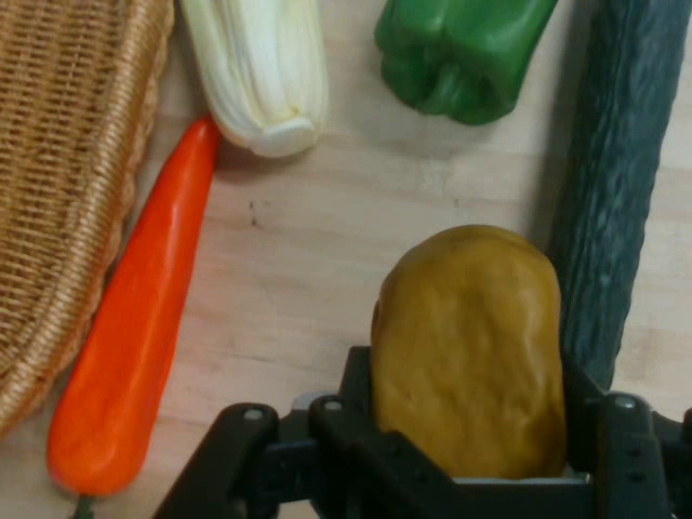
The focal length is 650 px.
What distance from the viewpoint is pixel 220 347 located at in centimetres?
30.0

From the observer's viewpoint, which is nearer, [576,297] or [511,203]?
[576,297]

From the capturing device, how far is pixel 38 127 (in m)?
0.324

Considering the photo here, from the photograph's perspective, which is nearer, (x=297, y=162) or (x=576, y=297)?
(x=576, y=297)

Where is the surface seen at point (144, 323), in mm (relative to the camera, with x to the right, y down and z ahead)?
(-87, 28, 283)

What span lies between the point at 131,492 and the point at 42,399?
0.191ft

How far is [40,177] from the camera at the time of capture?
1.044 feet

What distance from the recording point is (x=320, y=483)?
5.22 inches

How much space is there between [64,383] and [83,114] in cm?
12.9

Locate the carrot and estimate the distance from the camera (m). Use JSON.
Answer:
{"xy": [136, 347], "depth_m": 0.282}

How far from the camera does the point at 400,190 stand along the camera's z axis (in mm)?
300

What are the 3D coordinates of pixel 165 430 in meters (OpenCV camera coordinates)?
(-0.082, 0.078, 0.297)

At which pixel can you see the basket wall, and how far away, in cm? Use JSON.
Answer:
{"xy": [54, 162], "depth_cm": 31.9}

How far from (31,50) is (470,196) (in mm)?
229

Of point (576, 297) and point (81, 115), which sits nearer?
point (576, 297)

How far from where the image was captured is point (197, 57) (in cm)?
29.0

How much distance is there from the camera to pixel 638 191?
0.254 m

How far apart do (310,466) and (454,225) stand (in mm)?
182

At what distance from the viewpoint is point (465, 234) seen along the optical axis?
0.539 ft
